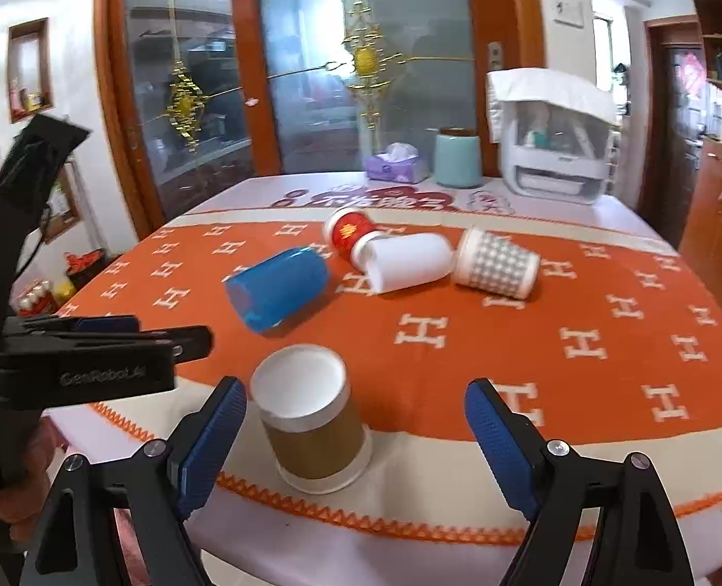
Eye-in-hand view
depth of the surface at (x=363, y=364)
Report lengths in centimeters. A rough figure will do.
Maybe 29cm.
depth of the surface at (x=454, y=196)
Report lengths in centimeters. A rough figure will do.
Maybe 65cm.
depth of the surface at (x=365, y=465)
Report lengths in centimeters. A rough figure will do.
Maybe 20cm.
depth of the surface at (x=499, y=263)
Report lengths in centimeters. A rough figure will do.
Maybe 32cm.
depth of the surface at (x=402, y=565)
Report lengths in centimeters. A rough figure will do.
Maybe 14cm.
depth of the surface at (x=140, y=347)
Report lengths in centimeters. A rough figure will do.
Maybe 10cm.
